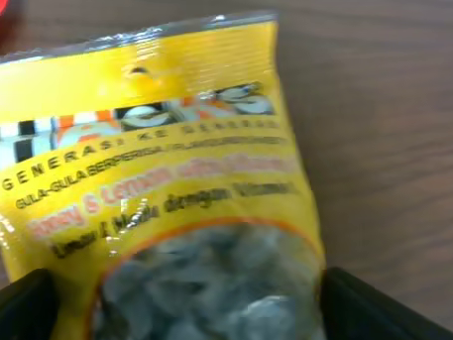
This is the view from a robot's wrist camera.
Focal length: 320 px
Q: Say the move that gets the fingers lined up with the yellow packet at (x=121, y=143). [centimeters]
A: Jog 1.6 centimeters left and 4.3 centimeters up.
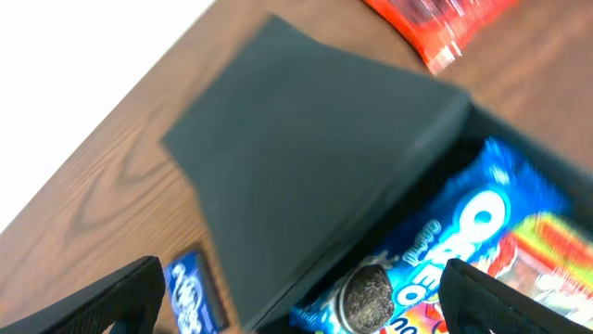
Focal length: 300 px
Q: Say the move that gets the fingers lined up with the blue wrapper at (x=192, y=310). [centimeters]
A: Jog 9.4 centimeters left and 15.7 centimeters down.
